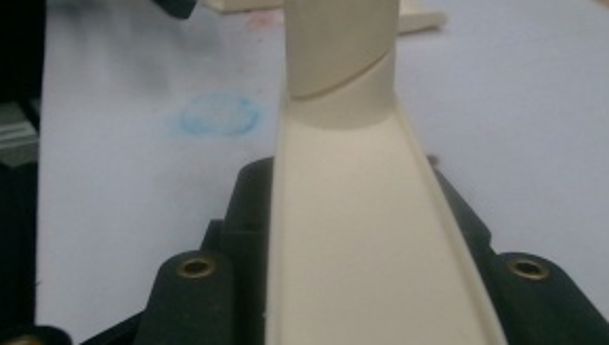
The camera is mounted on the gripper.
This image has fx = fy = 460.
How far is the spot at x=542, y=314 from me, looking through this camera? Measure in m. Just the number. 0.062
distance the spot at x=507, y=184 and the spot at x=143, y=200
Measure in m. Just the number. 0.199
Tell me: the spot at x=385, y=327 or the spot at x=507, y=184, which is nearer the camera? spot at x=385, y=327
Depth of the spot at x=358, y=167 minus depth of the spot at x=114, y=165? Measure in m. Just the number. -0.162
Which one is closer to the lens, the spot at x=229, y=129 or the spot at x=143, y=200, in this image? spot at x=143, y=200
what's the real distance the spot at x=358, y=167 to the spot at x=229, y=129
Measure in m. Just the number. 0.199
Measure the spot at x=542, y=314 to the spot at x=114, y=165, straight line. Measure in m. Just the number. 0.237
